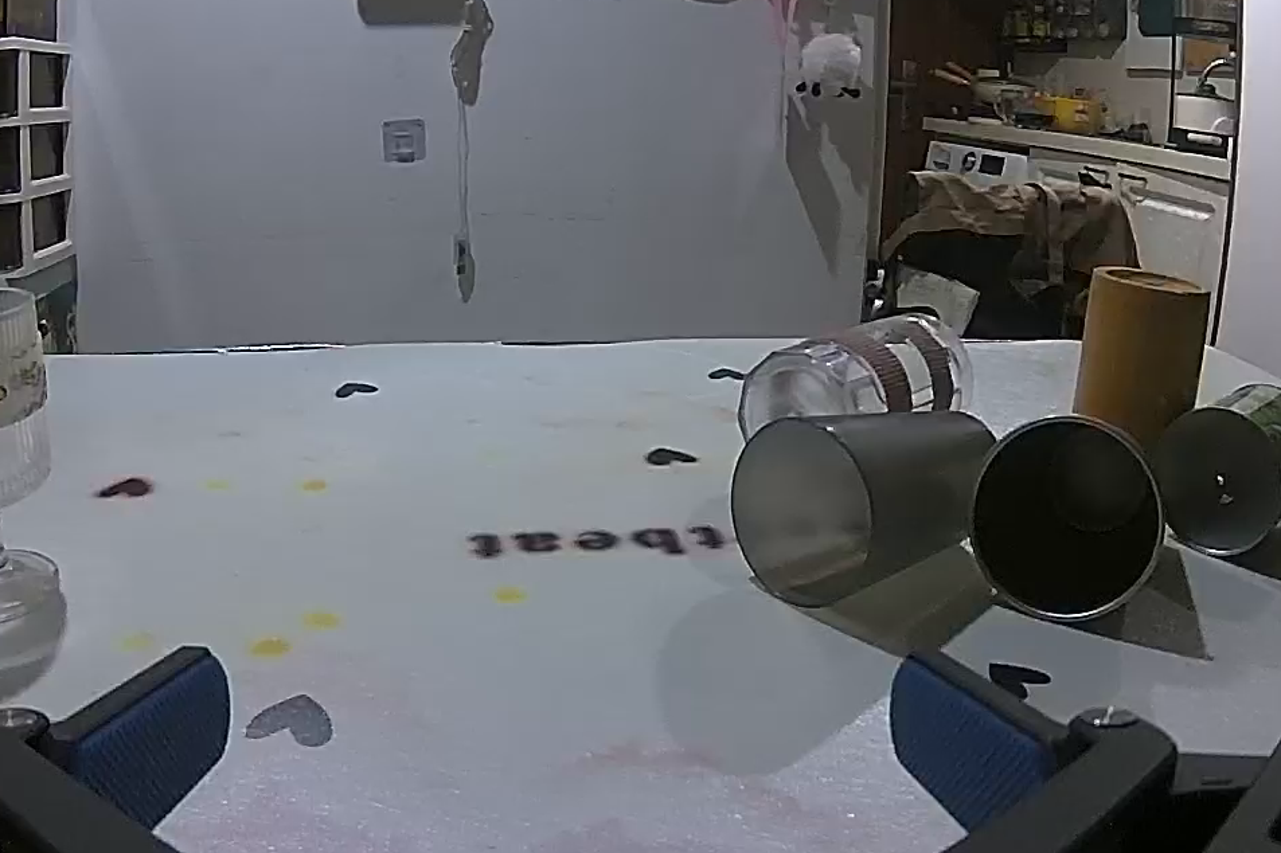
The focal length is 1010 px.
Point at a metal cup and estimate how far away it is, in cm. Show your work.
Pixel: (842, 500)
Edges: (858, 415), (867, 586)
Size in pixels = sqrt((867 - 858)**2 + (586 - 415)**2) = 171 px
True size ~ 6.4 cm
Distance from the camera = focal length * true size / size in pixels = 1010 * 6.4 / 171 = 37.8 cm
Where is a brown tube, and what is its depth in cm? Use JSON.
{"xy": [1140, 360], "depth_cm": 44.5}
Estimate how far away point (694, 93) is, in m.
1.291
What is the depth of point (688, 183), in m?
1.332
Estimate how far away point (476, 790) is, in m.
0.278
